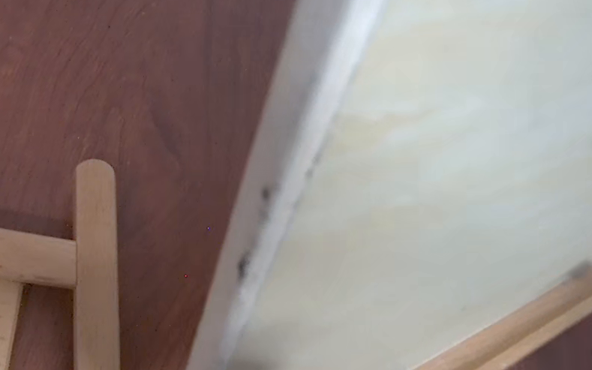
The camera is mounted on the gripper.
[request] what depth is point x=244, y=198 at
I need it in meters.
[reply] Around 0.069m.
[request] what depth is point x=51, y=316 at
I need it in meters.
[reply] Around 0.219m.
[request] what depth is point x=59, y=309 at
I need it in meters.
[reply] Around 0.222m.
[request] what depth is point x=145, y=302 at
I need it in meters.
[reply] Around 0.244m.
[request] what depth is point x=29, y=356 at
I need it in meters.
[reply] Around 0.209m.
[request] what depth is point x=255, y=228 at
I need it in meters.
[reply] Around 0.068m.
